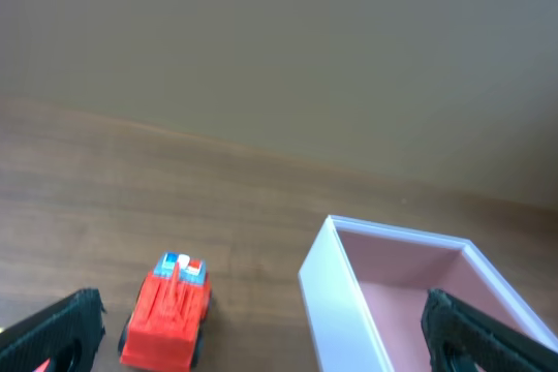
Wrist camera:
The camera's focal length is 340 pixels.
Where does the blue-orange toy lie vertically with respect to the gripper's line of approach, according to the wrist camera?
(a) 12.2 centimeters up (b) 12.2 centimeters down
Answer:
b
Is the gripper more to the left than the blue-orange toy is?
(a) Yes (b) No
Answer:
b
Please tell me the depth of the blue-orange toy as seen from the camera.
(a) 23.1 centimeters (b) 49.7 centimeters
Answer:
a
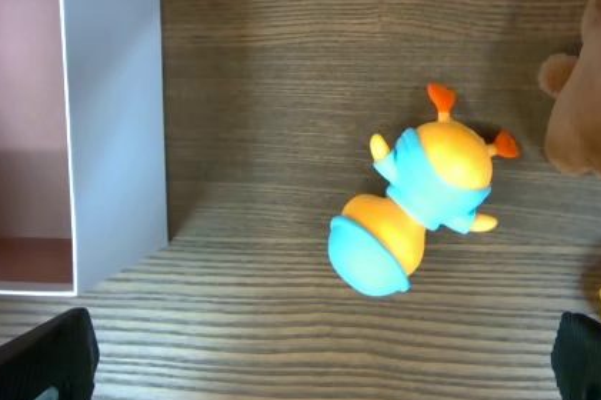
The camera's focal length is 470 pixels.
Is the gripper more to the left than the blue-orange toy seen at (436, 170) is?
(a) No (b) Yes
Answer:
b
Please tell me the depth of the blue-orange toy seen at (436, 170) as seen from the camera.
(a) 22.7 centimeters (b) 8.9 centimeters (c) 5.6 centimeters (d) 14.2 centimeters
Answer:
a
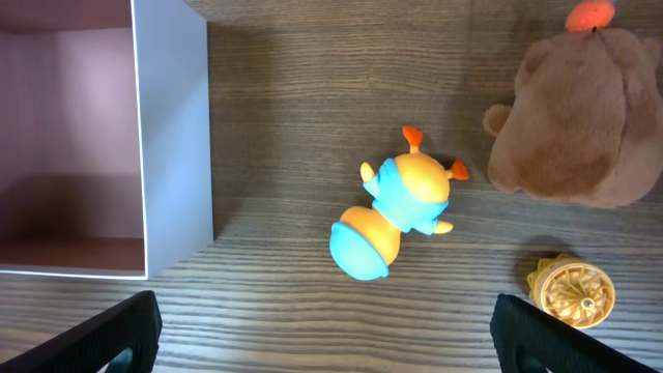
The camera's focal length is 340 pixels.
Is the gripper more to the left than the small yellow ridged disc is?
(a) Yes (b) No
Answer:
a
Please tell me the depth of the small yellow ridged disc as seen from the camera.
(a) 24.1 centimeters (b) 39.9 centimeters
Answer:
a
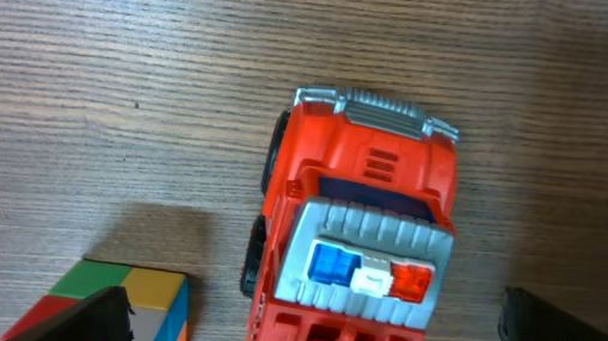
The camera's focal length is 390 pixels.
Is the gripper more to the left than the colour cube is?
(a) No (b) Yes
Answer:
a
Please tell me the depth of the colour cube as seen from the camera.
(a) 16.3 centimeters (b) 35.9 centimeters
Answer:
a
